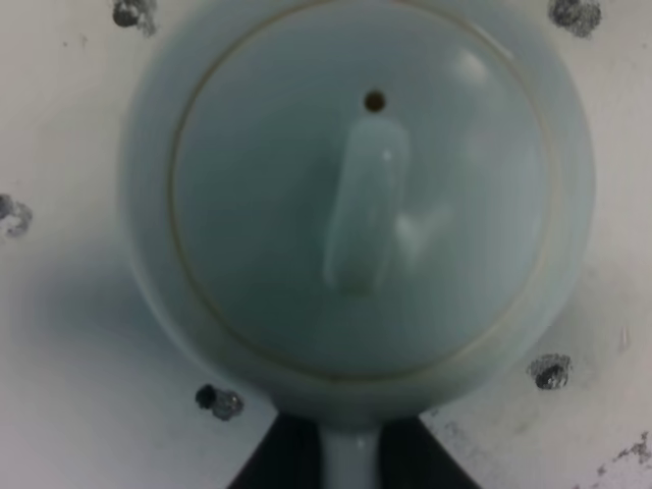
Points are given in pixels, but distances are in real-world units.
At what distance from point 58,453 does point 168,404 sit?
0.036 metres

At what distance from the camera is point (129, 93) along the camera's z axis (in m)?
0.160

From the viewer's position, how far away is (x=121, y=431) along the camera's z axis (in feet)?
0.586

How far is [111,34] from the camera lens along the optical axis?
0.517ft

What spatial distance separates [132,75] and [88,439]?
0.103 m

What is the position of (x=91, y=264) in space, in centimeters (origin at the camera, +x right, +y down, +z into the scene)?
(-6.5, 0.4, 17.0)

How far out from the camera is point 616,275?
16.4 centimetres

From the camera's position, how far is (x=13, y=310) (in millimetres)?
173

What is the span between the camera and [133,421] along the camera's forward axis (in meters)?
0.178

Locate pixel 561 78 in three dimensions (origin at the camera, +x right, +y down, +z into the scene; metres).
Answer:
(0.057, -0.042, 0.155)

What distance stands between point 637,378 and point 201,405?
12.0 centimetres

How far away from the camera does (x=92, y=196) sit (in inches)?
6.53

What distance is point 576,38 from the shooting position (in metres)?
0.153

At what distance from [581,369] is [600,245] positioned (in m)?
0.035

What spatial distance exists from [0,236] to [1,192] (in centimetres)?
1.2

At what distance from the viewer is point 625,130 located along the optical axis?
15.7 centimetres

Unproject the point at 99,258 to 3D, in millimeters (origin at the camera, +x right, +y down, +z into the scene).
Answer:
(-63, 2, 169)

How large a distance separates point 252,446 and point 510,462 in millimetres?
73
